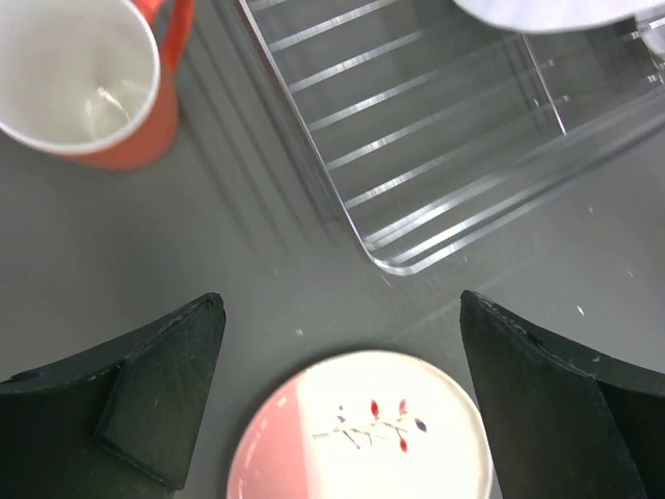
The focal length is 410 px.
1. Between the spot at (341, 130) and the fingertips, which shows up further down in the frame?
The fingertips
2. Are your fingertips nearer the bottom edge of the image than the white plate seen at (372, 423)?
No
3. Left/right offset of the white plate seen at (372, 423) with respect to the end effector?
Right 0.026m
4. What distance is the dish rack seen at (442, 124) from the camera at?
Approx. 0.329m
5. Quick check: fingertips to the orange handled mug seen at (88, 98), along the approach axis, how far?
Approx. 0.167m
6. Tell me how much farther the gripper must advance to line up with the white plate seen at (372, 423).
Approx. 0.018m
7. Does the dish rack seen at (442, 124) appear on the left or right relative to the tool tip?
Right
